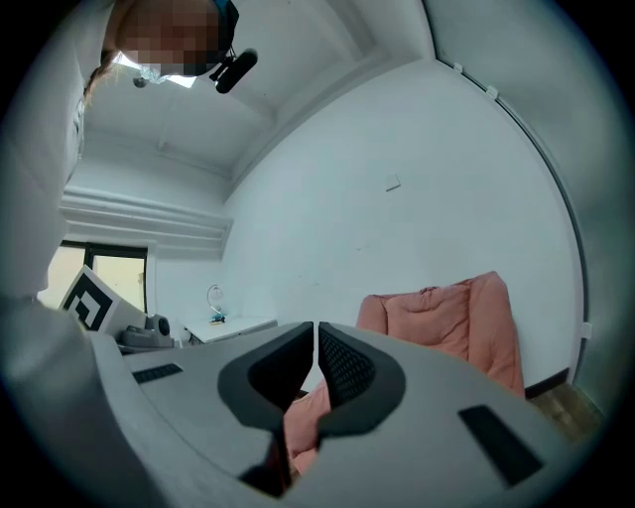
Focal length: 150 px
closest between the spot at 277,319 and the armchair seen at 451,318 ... the armchair seen at 451,318
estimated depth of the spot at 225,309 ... 180 cm
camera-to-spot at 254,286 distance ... 141 cm
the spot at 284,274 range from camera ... 117 cm
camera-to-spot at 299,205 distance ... 113 cm
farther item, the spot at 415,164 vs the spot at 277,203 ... the spot at 277,203
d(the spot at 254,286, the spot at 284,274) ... 47 cm
